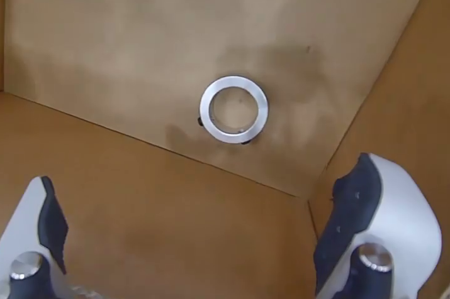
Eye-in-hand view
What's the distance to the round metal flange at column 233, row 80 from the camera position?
21.0 centimetres

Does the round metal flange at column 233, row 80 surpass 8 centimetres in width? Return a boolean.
false

